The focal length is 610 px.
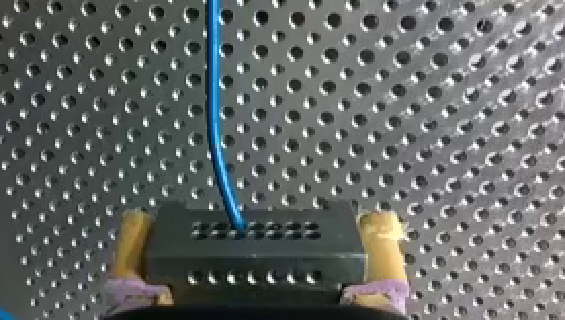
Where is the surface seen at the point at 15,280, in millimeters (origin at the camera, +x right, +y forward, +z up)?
(-199, 454, -89)

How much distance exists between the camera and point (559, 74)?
0.346 m

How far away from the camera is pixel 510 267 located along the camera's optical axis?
41.1 centimetres

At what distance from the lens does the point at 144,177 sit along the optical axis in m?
0.400

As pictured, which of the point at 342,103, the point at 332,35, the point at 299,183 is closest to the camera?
the point at 332,35

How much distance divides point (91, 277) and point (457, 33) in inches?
11.89

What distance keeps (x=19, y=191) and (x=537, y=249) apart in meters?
0.343

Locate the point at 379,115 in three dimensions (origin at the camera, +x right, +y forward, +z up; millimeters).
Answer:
(57, 366, 26)

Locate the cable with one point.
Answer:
(211, 35)

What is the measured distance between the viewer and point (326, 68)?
1.163 feet

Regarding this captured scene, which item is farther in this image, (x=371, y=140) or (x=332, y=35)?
(x=371, y=140)

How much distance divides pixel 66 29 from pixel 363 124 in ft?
0.604

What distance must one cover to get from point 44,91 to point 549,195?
315 mm

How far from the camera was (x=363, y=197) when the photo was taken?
1.296ft

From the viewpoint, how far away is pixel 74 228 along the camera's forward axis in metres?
0.426

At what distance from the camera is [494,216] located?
0.394 m

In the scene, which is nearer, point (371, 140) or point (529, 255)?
point (371, 140)

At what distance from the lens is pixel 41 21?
0.356 m

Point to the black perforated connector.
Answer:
[250,259]
